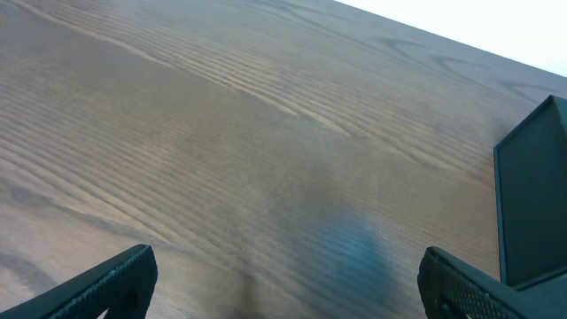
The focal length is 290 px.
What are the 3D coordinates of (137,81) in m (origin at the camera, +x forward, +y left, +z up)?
(0.317, 0.164, 0.088)

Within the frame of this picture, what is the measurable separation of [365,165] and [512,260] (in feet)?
0.47

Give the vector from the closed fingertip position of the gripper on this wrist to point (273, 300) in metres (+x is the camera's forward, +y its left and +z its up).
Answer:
(0.103, 0.008, -0.064)

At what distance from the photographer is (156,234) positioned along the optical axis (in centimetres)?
21.5

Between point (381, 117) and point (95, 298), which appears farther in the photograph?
point (381, 117)

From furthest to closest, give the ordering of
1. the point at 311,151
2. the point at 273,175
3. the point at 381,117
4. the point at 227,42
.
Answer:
1. the point at 227,42
2. the point at 381,117
3. the point at 311,151
4. the point at 273,175

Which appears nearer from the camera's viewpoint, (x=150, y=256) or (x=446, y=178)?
(x=150, y=256)

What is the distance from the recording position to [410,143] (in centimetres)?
32.4

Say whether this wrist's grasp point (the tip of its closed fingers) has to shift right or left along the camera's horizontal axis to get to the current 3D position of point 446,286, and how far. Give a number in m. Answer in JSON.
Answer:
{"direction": "right", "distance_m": 0.046}

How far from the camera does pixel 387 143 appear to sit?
0.32 meters

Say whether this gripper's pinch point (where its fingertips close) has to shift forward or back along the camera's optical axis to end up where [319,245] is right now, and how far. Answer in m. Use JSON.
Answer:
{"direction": "forward", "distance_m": 0.134}

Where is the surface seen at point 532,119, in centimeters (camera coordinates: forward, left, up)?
(29.4, -25.5, 4.2)

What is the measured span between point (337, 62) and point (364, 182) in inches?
8.19

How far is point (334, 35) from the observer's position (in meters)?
0.46

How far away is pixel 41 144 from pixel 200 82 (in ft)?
0.53

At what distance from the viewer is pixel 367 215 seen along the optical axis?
25.4cm

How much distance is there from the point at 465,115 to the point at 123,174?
15.87 inches

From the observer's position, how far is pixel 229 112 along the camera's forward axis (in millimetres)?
309

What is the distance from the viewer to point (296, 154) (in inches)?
11.28

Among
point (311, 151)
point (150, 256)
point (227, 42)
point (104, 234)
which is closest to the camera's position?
point (150, 256)

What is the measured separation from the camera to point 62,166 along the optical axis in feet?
0.78

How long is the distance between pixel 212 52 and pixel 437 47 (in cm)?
38.1

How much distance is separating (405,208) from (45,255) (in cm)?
28.4

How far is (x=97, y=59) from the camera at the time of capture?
32.9 cm

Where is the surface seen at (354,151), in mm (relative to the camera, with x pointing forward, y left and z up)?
(302, -72, 9)

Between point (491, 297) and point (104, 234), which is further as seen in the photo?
point (104, 234)

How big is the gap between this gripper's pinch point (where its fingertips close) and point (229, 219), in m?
0.14
